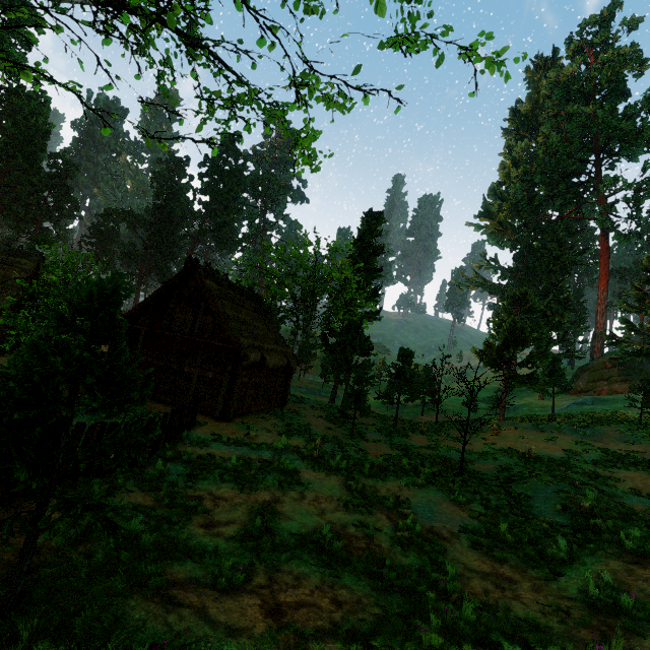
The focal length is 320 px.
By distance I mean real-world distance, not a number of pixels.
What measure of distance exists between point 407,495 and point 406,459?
2.36 meters

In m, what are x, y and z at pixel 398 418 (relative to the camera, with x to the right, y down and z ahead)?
(6.74, 8.60, 29.73)

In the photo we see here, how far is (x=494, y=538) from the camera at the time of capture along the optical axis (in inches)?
338

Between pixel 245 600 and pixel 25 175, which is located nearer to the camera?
pixel 245 600

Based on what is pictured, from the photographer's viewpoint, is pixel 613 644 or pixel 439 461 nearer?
pixel 613 644

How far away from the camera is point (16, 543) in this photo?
4371mm

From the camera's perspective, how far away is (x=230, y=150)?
6412cm

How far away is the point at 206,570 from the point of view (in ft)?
16.9

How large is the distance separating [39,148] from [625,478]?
7806 centimetres

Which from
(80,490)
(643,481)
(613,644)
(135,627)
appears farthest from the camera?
(643,481)

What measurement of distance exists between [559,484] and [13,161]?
7193 cm

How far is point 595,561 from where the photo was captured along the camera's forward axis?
7.19m

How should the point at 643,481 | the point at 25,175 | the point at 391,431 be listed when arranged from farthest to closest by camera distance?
the point at 25,175 > the point at 391,431 > the point at 643,481

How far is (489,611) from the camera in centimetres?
546

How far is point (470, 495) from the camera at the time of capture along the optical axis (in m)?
11.5

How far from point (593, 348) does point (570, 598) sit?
54.3 metres

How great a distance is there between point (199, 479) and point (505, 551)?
26.5ft

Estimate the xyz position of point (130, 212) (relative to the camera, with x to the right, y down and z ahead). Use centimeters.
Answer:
(-3654, -2109, 6106)

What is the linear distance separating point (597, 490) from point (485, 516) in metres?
5.19

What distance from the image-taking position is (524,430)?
79.2 feet

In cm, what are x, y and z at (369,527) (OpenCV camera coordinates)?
(112, 511, 820)

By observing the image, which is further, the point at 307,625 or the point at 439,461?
the point at 439,461

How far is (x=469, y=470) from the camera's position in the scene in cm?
1462
